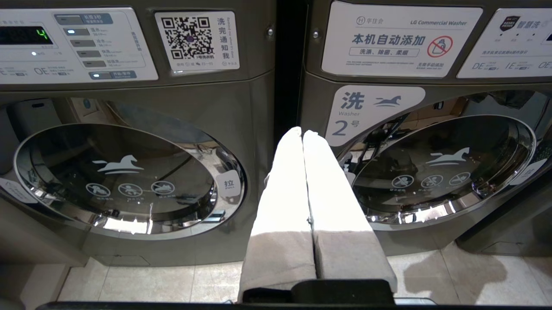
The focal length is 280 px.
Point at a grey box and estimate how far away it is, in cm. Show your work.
Pixel: (95, 63)
Opposite edges: (83, 64), (105, 64)
Size in pixels = 105 − 83 = 22 px
True size ≈ 2.8 cm
Depth = focal length × true size ÷ size in pixels = 280 × 2.8 ÷ 22 = 35.6 cm
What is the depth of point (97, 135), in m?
0.537
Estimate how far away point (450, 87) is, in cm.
45.2
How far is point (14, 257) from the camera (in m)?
0.973
